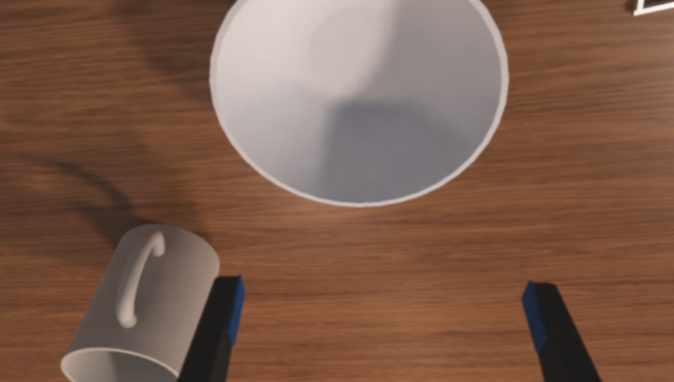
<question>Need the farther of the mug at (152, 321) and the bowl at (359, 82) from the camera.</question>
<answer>I think the mug.</answer>
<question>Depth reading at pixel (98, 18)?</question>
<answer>Around 264 millimeters.</answer>
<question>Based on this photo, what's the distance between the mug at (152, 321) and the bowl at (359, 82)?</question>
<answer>Roughly 202 millimeters in a straight line.</answer>
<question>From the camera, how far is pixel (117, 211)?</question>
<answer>It's about 367 millimeters away.</answer>
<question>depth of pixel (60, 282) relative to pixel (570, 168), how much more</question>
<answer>Around 119 millimeters, I think.</answer>
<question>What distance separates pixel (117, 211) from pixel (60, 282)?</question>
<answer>~124 millimeters</answer>
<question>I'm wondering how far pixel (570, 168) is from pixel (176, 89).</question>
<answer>252 millimeters</answer>
